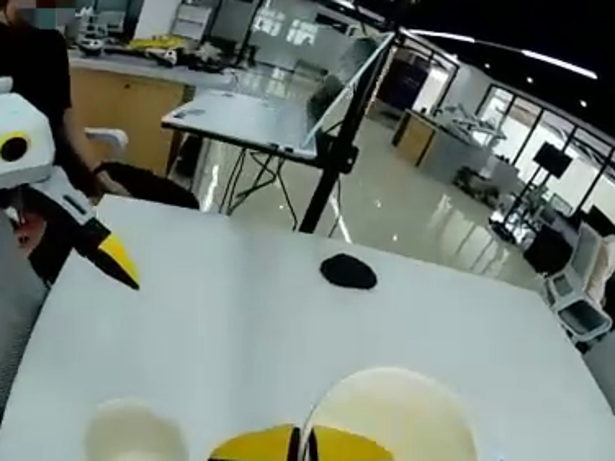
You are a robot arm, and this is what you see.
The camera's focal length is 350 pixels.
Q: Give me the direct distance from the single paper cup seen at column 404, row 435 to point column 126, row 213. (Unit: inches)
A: About 21.3 inches
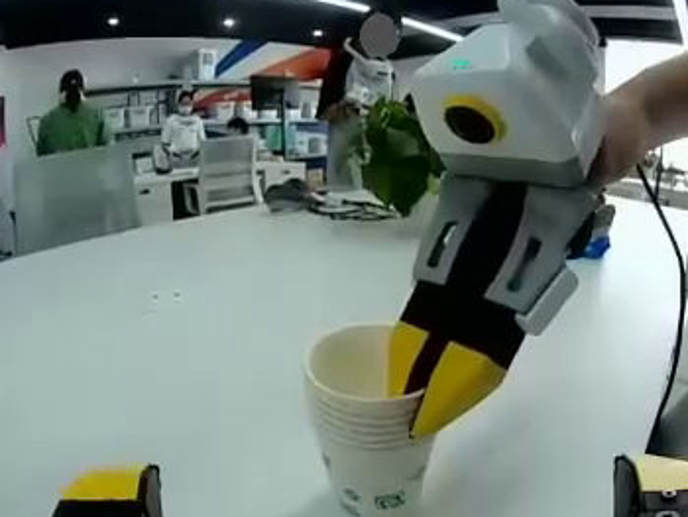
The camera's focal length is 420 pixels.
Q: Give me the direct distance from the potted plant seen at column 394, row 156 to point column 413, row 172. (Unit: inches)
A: About 2.1 inches
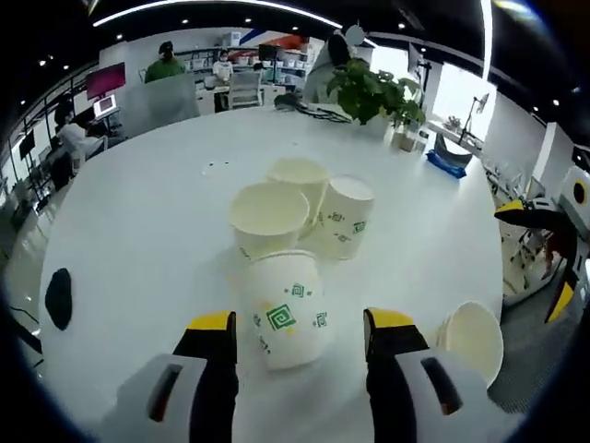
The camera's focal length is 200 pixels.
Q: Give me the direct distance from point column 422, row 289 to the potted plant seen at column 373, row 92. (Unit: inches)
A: About 22.9 inches
